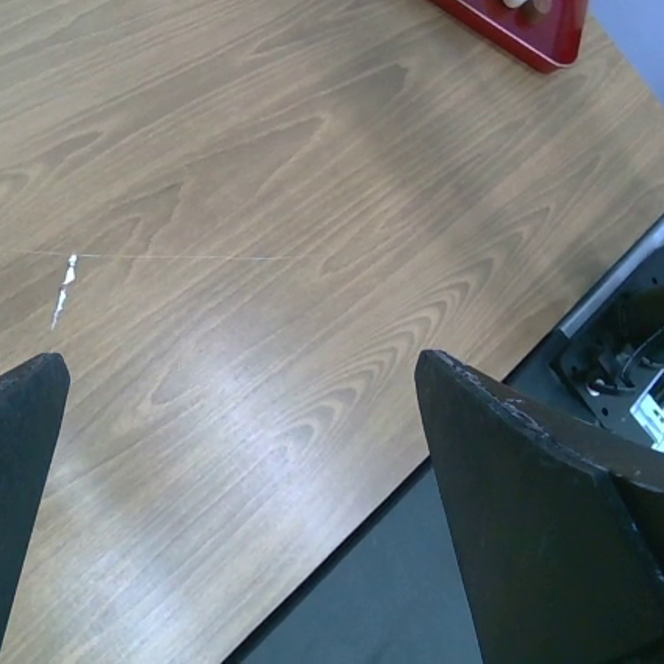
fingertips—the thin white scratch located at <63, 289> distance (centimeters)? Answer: 25.3 centimeters
